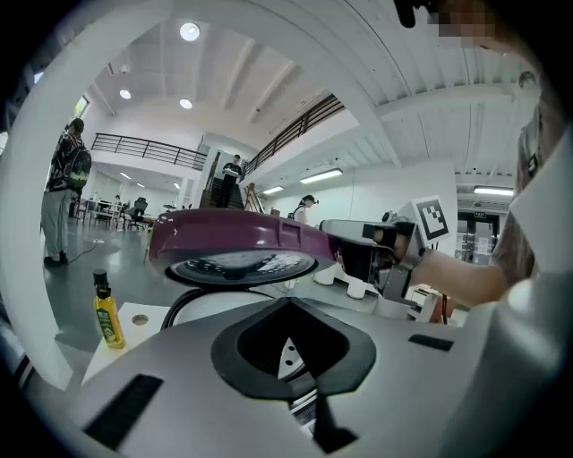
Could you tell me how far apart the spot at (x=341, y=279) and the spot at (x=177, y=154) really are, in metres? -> 7.437 metres
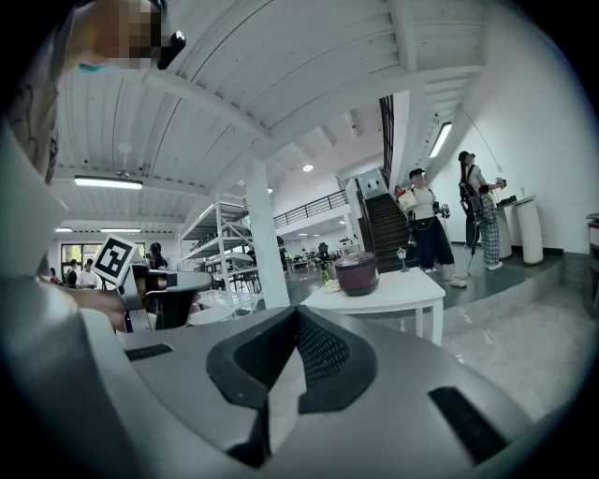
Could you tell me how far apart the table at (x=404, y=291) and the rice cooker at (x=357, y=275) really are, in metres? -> 0.291 metres
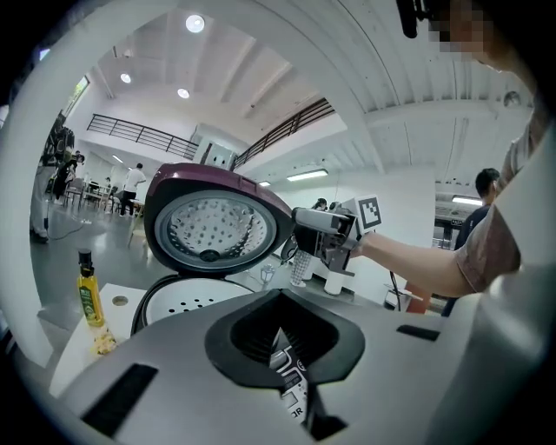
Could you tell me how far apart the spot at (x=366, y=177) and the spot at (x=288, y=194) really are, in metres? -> 2.249 metres
